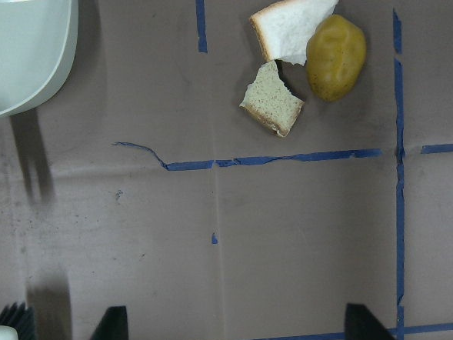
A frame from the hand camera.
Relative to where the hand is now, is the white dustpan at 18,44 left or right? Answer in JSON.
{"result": "left"}
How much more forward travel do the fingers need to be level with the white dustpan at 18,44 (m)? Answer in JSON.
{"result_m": 0.287}
